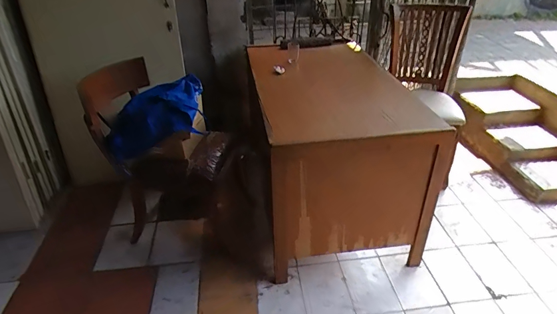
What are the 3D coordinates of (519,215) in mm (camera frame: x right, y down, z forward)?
(1328, 324, 2047)

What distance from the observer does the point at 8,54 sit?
193.2 centimetres

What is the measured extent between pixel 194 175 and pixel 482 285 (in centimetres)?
139.7

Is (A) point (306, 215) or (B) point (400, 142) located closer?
(B) point (400, 142)

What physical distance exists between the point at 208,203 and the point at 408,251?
1013mm

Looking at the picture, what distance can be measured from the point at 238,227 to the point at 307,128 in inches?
25.16

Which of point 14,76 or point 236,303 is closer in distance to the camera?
point 236,303

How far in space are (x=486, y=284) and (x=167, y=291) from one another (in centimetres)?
144.1

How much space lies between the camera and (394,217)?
154.6 cm

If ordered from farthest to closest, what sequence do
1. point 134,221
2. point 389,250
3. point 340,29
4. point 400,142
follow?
1. point 340,29
2. point 134,221
3. point 389,250
4. point 400,142

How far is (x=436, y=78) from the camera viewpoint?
238.1 cm

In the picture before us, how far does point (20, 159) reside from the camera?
6.682 ft

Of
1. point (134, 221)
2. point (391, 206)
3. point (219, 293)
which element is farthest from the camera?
point (134, 221)

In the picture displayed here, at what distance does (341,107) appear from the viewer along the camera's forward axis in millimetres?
1828

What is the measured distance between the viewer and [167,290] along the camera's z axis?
5.499 feet

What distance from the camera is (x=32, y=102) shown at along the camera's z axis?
6.672 feet

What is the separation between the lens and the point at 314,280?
67.78 inches

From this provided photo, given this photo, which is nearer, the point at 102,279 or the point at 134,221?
the point at 102,279

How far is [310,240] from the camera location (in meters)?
1.593

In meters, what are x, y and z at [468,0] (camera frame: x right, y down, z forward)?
(1.161, -0.953, 2.273)

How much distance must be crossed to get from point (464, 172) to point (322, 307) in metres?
1.381

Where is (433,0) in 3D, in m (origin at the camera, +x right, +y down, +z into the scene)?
(0.967, -0.971, 2.314)

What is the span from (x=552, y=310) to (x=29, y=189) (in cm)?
271.8
